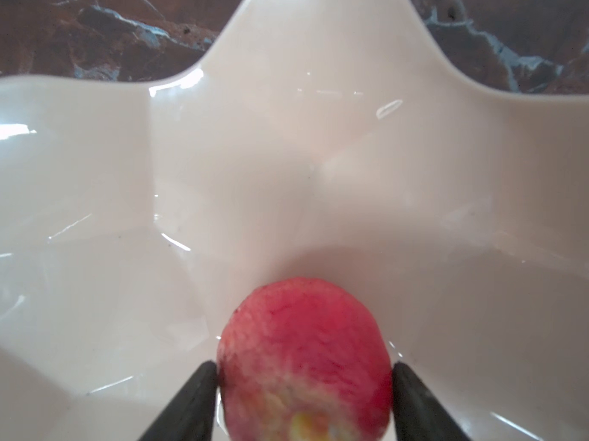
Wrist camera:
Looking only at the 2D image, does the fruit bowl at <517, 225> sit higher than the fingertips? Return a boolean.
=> True.
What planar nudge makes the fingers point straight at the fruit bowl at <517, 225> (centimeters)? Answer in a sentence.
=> Aligning the claw with the fruit bowl at <517, 225> in the gripper frame takes 7.1 centimeters to the right and 4.2 centimeters up.
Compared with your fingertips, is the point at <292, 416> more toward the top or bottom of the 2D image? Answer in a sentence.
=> The point at <292, 416> is nearer the bottom of the 2D image than the fingertips.
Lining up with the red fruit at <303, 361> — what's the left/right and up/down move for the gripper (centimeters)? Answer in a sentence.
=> The alignment correction needed for the red fruit at <303, 361> in the gripper's own frame is 0.2 centimeters to the right and 1.8 centimeters up.
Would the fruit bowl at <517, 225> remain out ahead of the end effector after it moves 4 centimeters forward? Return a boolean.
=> false
